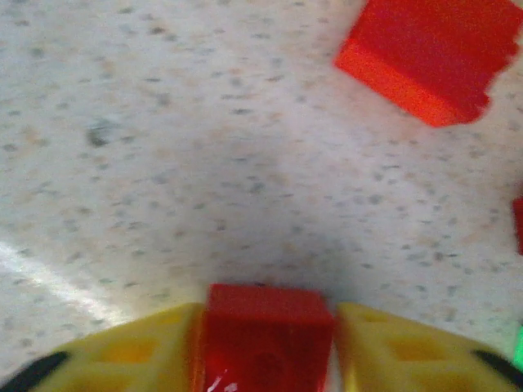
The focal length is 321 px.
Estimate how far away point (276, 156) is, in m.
0.094
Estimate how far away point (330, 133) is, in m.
0.095
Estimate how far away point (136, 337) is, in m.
0.071
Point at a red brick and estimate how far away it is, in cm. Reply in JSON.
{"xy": [267, 342], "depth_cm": 7.4}
